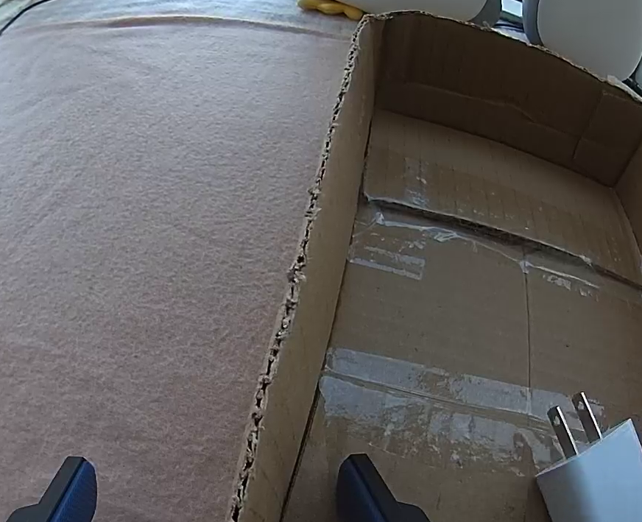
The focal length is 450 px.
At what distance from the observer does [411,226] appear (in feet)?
0.615

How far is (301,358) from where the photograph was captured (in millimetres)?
102

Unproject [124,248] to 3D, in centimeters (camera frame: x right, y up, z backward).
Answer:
(-7.7, 0.7, -16.9)

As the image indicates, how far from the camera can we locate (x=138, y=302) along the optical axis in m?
0.154

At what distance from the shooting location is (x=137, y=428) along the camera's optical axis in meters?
0.125

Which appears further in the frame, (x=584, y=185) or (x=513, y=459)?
(x=584, y=185)

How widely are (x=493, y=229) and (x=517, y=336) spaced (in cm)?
5.1

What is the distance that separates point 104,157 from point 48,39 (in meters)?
0.215

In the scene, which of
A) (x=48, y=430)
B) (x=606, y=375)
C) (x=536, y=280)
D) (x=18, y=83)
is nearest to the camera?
(x=48, y=430)

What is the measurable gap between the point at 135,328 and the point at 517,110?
8.65 inches

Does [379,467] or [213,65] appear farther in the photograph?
[213,65]

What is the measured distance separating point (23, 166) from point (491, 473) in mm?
250

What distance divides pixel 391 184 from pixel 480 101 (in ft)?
0.279

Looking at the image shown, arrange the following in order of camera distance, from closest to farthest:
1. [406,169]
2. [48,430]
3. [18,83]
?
1. [48,430]
2. [406,169]
3. [18,83]

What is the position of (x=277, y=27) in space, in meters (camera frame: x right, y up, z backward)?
(-0.023, 0.181, -0.317)

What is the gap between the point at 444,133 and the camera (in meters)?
0.233

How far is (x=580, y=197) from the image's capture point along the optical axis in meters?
0.220

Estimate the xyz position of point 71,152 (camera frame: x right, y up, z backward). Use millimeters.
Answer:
(-124, 61, -206)

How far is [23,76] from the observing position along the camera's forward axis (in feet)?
0.870

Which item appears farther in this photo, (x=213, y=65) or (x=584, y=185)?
(x=213, y=65)

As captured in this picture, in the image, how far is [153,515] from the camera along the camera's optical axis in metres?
0.109

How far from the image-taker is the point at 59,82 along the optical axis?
255 mm

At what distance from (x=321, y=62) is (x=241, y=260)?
6.89 inches
